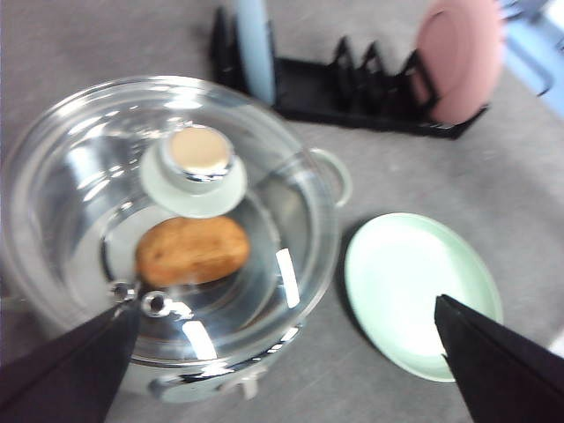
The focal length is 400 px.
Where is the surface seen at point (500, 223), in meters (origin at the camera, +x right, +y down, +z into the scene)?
(0.314, 0.019, 0.612)

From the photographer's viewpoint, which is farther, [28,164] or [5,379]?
[28,164]

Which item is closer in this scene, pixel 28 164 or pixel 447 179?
pixel 28 164

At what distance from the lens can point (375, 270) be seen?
1.631 ft

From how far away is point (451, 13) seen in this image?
1.832ft

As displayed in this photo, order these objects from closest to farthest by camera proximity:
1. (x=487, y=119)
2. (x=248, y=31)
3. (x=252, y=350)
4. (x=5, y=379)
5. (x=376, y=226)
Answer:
(x=5, y=379)
(x=252, y=350)
(x=248, y=31)
(x=376, y=226)
(x=487, y=119)

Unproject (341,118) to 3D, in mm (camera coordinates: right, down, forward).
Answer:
(72, -138, 596)

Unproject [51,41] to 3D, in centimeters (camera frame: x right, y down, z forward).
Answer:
(-31.1, -21.8, 51.6)

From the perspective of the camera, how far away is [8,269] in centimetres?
25.3

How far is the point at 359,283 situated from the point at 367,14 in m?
0.583

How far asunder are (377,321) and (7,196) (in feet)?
1.223

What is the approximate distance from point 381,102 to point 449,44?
11.9 cm

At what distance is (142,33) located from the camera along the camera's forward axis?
1.894 ft

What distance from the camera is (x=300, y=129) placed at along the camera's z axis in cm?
58.1

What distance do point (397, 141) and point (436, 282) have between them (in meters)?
0.235

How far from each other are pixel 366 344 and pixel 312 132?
0.993 feet

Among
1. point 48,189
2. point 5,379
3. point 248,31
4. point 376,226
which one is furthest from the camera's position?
point 376,226

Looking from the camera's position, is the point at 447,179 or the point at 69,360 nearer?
the point at 69,360

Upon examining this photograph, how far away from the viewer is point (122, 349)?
9.8 cm

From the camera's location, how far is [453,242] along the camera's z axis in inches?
21.11

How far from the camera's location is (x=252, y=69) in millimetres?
453

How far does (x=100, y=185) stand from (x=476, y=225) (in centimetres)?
50.4

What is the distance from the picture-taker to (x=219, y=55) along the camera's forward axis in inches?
20.19
